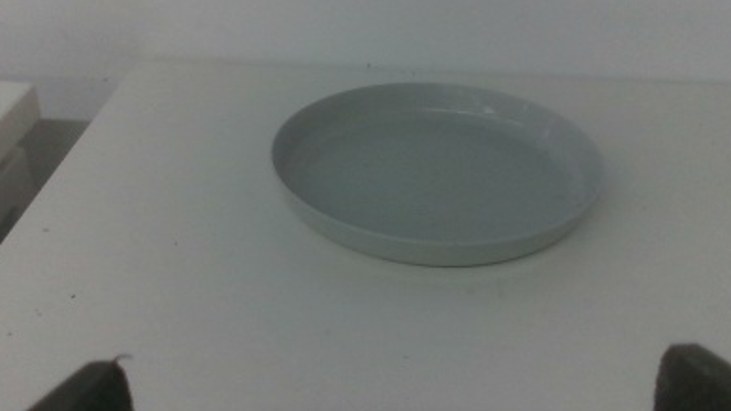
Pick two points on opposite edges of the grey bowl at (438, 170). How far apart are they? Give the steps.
True span ~ 17.8 cm
Opposite edges: (274, 167), (604, 183)
Span in pixels = sqrt((604 - 274)**2 + (183 - 167)**2) = 330 px
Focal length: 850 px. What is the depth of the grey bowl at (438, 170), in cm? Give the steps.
Distance = focal length * true span / span in pixels = 850 * 17.8 / 330 = 45.8 cm
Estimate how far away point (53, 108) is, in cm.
64.8
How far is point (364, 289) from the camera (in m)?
0.396
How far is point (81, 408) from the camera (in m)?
0.100
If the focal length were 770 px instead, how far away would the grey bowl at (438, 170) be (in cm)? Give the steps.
Distance = focal length * true span / span in pixels = 770 * 17.8 / 330 = 41.5 cm
